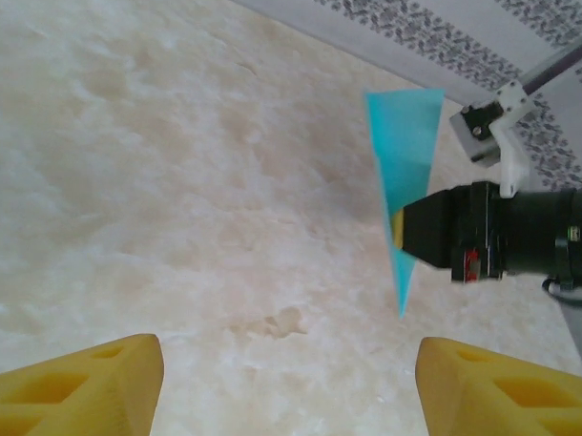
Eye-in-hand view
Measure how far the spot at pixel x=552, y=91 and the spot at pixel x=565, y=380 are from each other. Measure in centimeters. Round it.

about 91 cm

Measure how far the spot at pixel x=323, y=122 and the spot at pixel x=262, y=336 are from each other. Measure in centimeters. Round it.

about 30 cm

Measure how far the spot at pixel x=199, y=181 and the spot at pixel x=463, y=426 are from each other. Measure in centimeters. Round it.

about 32 cm

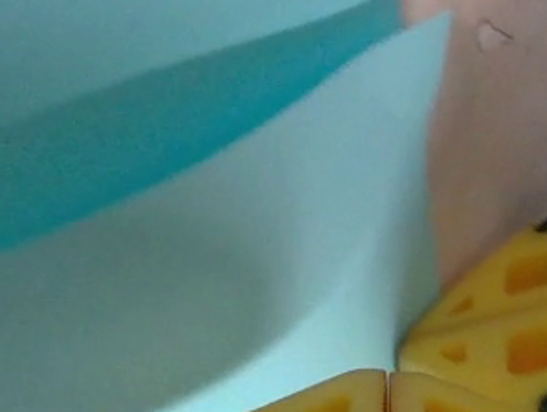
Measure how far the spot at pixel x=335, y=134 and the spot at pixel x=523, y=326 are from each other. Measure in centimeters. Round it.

about 5 cm

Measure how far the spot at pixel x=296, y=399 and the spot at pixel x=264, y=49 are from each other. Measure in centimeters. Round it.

about 4 cm

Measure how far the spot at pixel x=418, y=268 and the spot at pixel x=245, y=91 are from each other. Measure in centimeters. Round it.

about 6 cm

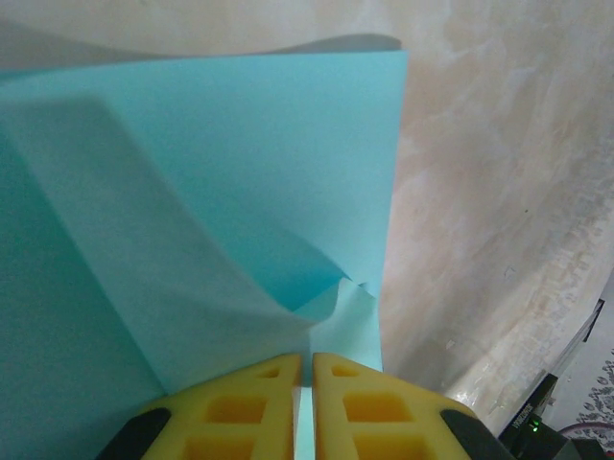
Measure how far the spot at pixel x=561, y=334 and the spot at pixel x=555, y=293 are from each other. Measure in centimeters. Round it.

about 15 cm

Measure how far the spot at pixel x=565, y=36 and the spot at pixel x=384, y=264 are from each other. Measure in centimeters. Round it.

about 11 cm

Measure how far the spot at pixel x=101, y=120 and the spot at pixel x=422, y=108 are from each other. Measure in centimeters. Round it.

about 7 cm

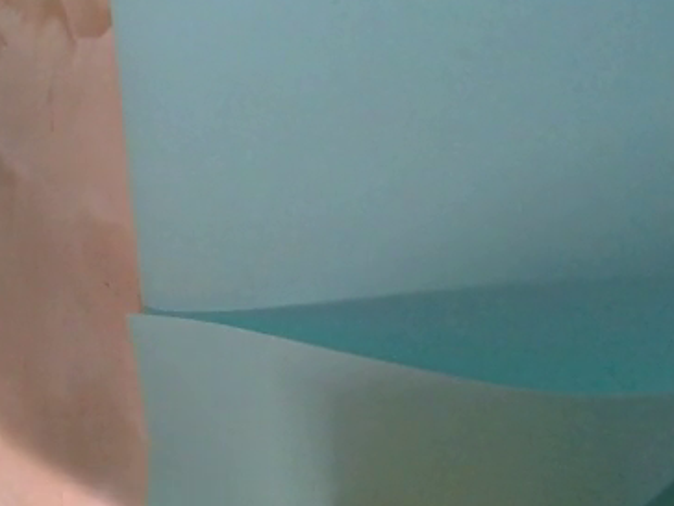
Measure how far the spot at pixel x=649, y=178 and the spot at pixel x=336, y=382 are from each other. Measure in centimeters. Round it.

about 4 cm

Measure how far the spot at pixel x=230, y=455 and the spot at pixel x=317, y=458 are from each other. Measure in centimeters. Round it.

about 2 cm

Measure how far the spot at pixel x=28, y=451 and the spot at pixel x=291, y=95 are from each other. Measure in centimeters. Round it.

about 11 cm

